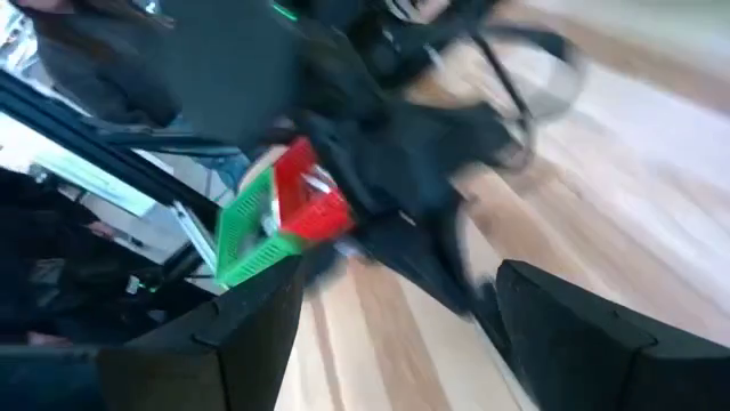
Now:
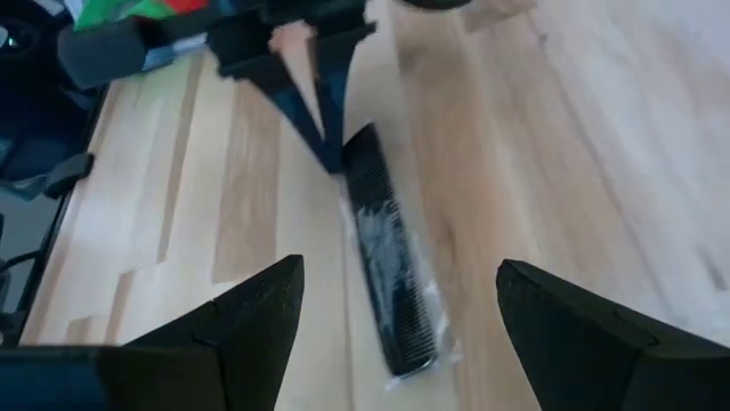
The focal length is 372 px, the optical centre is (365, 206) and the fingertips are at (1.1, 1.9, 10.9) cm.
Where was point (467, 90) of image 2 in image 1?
[542, 239]
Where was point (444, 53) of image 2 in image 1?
[511, 216]
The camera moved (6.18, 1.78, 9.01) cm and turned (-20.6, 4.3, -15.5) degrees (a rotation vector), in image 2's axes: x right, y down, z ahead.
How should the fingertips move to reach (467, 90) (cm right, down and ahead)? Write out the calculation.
Match in image 1: (542, 239)
Lens distortion: small
With the camera's turn undone = (542, 239) rotated by (20.6, -4.3, 15.5) degrees = (514, 148)
Shift in y = 148 - 90 = 58 px
Pixels from centre = 148 - 206 = -58 px
Depth = (focal length × move down - pixels from centre × move ahead) / shift = (372 × 1.78 - (-58) × 9.01) / 58 = (662.16 - (-522.58)) / 58 = 1184.74 / 58 = 20.4 cm
Right of the camera = (x - centre x) × depth / focal length = (467 - 365) × 20.4 / 372 = 5.6 cm
Down from the camera = (y - centre y) × depth / focal length = (90 - 206) × 20.4 / 372 = -6.4 cm
Offset = (right, down, depth) - fingertips = (5.6, -6.4, 20.4) - (1.1, 1.9, 10.9) = (4.5, -8.3, 9.5) cm
Would the fingertips close on that exact spot? no
